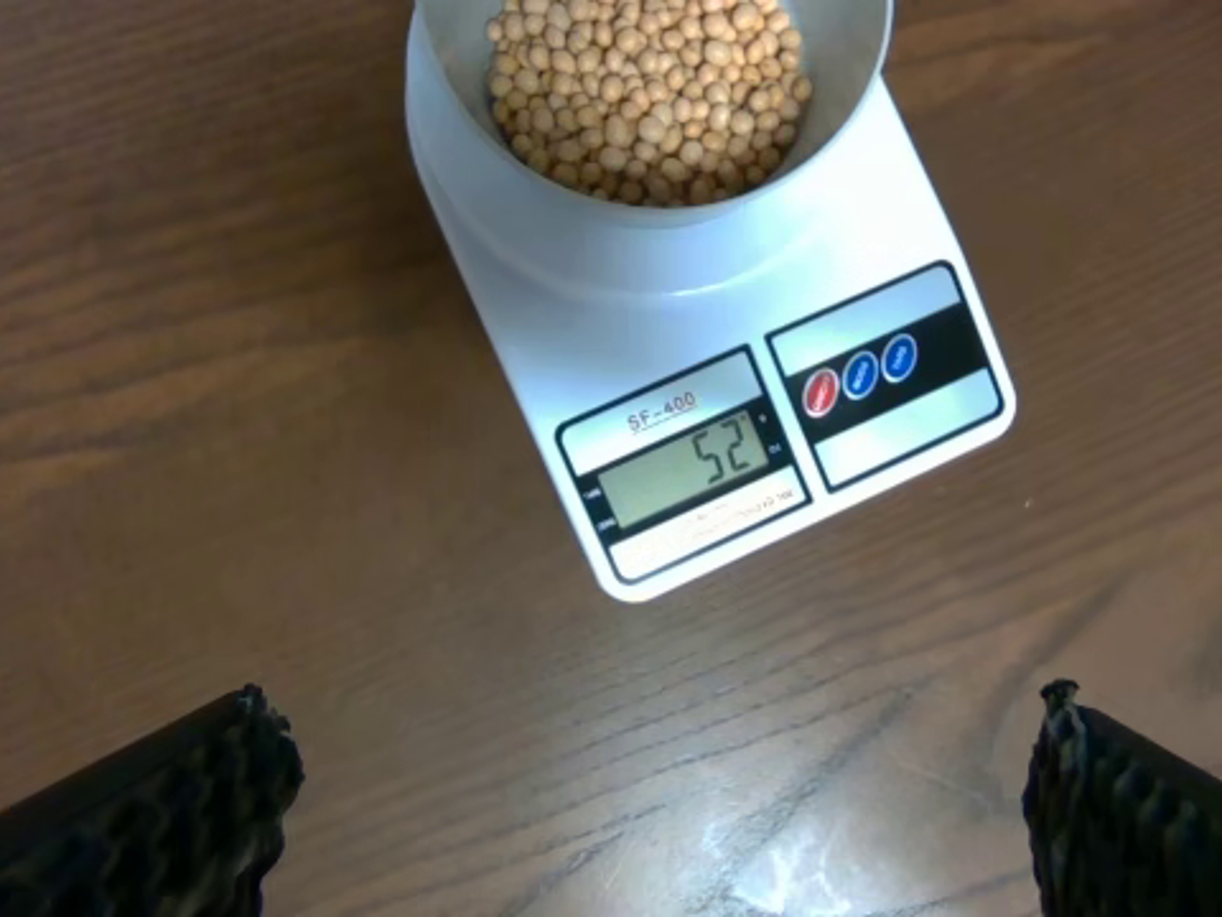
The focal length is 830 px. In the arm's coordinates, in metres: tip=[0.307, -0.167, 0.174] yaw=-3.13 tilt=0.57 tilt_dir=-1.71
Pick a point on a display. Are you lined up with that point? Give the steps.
Display: pixel (709, 457)
Where the gripper would land: (613, 617)
Gap right in the image ≈ 0.029 m
Gap up in the image ≈ 0.052 m
Image right, in the arm's axes = (cos(yaw), sin(yaw)) = (cos(-3.13), sin(-3.13)) = (-1.000, -0.012)
Image up, in the arm's axes = (-sin(yaw), cos(yaw)) = (0.012, -1.000)
Move = gap right × image right + gap up × image up = 0.029 × (-1.000, -0.012) + 0.052 × (0.012, -1.000) = (-0.028, -0.052) m
Goal = tip + move = (0.307, -0.167) + (-0.028, -0.052) = (0.279, -0.219) m
Distance to move = √((-0.028)² + (-0.052)²) = 0.059 m
Lined up (within 0.02 m)? 0.059 ≥ 0.02, so no
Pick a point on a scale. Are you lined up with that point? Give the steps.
Scale: pixel (749, 355)
Where the gripper would land: (613, 617)
Gap right in the image ≈ 0.041 m
Gap up in the image ≈ 0.085 m
Image right, in the arm's axes = (cos(yaw), sin(yaw)) = (cos(-3.13), sin(-3.13)) = (-1.000, -0.012)
Image up, in the arm's axes = (-sin(yaw), cos(yaw)) = (0.012, -1.000)
Move = gap right × image right + gap up × image up = 0.041 × (-1.000, -0.012) + 0.085 × (0.012, -1.000) = (-0.040, -0.085) m
Goal = tip + move = (0.307, -0.167) + (-0.040, -0.085) = (0.267, -0.252) m
Distance to move = √((-0.040)² + (-0.085)²) = 0.094 m
Lined up (within 0.02 m)? 0.094 ≥ 0.02, so no
